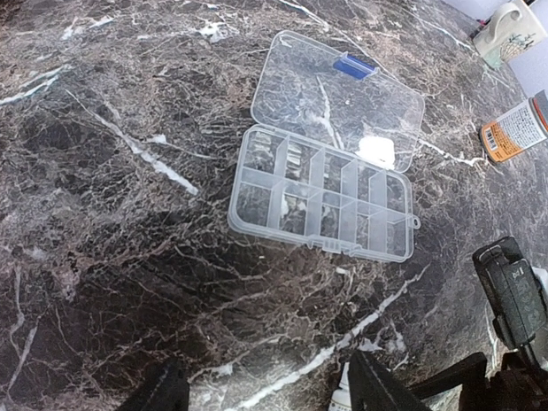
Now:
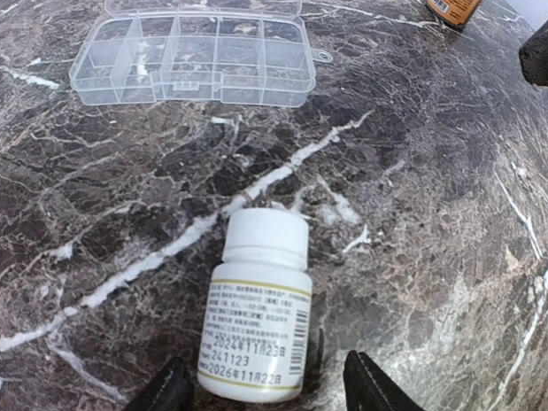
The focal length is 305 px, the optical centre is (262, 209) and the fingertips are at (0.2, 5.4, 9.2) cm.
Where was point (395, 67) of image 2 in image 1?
[449, 219]
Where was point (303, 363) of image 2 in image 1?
out of view
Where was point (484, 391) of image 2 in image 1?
out of view
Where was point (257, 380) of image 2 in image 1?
out of view
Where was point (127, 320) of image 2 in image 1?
out of view
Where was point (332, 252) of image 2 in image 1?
[388, 369]
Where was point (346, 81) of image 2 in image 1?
[419, 235]
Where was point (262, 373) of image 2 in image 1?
out of view
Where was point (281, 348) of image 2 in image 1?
out of view
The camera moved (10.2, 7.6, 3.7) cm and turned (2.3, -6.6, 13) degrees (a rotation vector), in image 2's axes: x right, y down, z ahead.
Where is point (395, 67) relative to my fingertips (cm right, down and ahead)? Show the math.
Same point in image 1: (449, 219)
Lens distortion: too large to triangulate
Depth: about 18.3 cm
Right of the camera: about 9.3 cm
Down from the camera: about -9.9 cm
From the fingertips = (right, down, depth) - fingertips = (9.3, -9.9, 18.3) - (0.2, 5.4, 9.2) = (9.1, -15.3, 9.1) cm
Between the fingers? no
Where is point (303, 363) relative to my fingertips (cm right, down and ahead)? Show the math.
Same point in image 1: out of view, so can't triangulate
Depth: about 8.3 cm
Right of the camera: about 1.2 cm
Down from the camera: about 4.6 cm
From the fingertips = (right, down, depth) - fingertips = (1.2, 4.6, 8.3) - (0.2, 5.4, 9.2) = (1.0, -0.8, -0.9) cm
Between the fingers? maybe
